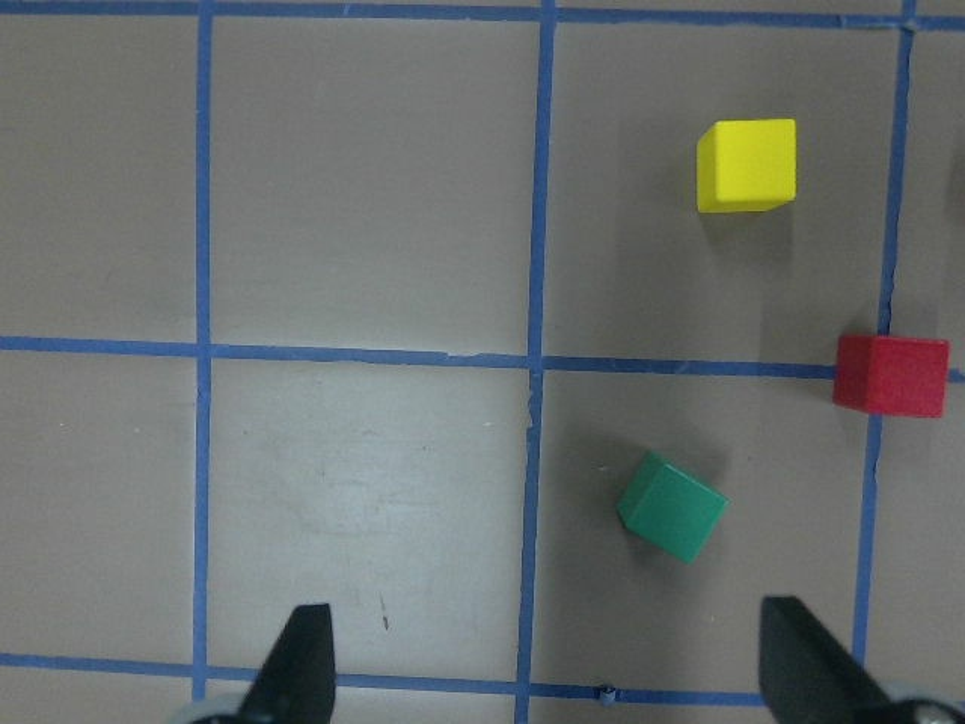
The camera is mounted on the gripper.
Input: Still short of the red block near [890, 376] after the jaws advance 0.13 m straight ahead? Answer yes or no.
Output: Yes
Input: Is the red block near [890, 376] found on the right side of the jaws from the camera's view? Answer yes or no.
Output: Yes
